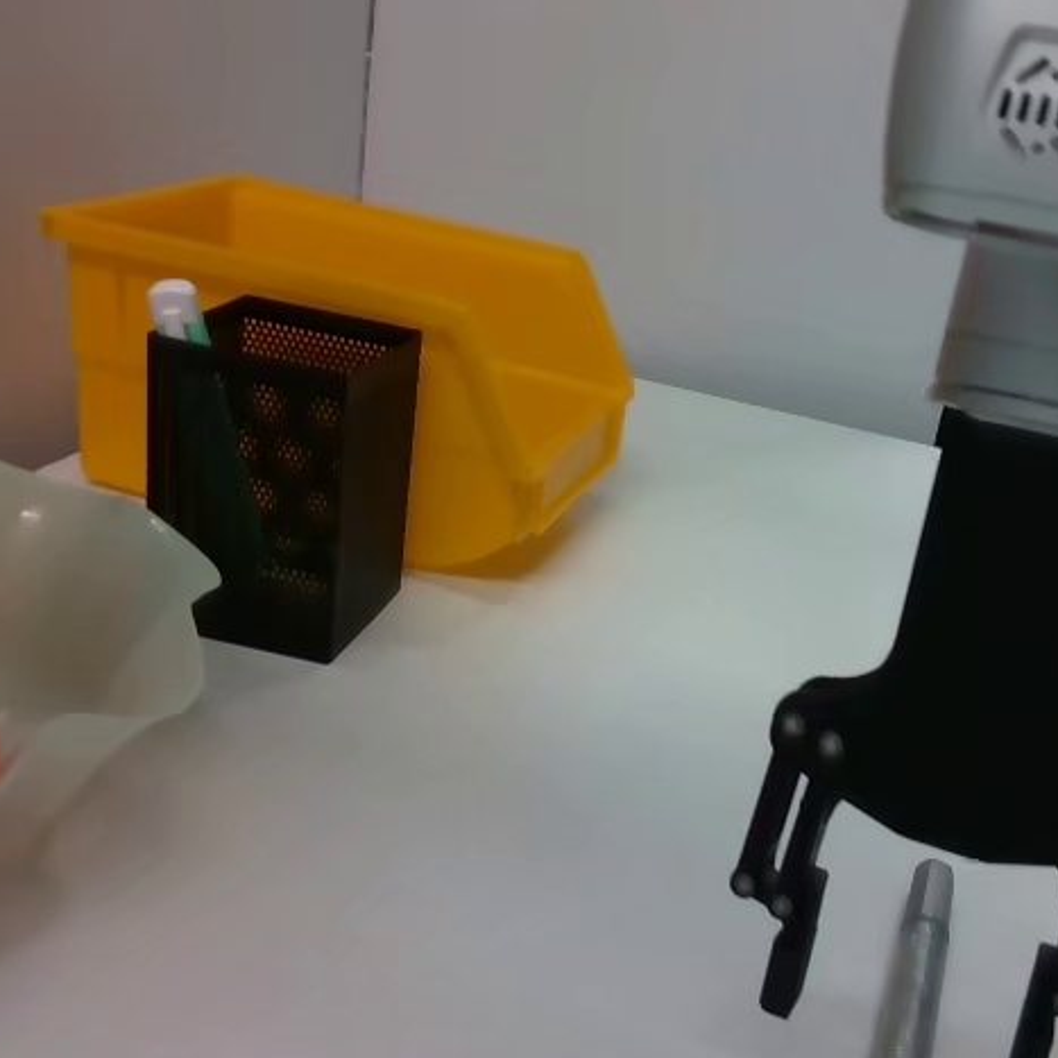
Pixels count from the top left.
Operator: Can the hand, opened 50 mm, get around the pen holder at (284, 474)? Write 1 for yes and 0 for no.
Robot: 0
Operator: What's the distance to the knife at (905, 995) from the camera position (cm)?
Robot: Looks like 37 cm.
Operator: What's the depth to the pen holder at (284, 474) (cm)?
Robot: It's about 47 cm away.
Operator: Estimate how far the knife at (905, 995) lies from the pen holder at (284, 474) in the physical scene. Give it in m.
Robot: Somewhere around 0.26 m.
